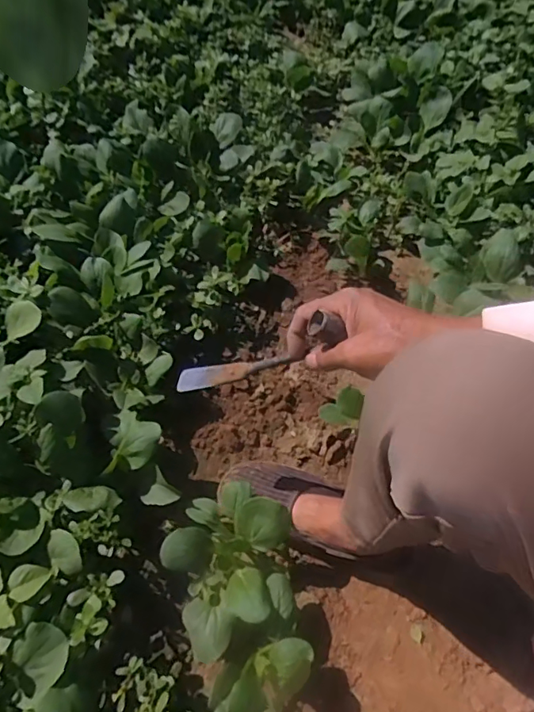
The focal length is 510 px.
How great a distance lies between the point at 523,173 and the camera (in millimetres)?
918

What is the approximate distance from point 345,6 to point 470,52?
33.7cm

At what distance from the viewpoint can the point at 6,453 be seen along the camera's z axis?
0.564 metres

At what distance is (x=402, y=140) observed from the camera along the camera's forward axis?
1030mm

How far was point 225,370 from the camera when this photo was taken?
0.508 m

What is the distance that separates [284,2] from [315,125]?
19.73 inches

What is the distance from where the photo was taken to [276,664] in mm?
530

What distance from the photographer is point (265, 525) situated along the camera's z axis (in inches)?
21.75

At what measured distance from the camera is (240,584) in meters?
0.552

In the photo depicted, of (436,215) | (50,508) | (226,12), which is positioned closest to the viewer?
(50,508)

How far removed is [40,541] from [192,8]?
1.174 m

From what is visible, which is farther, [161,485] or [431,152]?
[431,152]

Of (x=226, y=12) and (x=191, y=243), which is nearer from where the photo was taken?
(x=191, y=243)

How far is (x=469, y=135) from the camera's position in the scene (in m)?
1.020

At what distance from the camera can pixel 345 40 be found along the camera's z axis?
4.193 ft

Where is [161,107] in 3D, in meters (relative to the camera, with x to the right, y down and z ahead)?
(-0.205, -0.480, 0.977)

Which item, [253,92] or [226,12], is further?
[226,12]

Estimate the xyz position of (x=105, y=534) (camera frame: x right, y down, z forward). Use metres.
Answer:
(-0.174, 0.193, 0.544)

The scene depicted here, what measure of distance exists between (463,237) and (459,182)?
0.461 ft

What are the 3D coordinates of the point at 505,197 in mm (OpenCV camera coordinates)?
(419, -278, 888)

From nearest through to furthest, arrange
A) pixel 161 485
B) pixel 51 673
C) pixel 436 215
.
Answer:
pixel 51 673 < pixel 161 485 < pixel 436 215

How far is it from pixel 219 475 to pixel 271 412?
0.117 metres

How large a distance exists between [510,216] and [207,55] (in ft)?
2.297
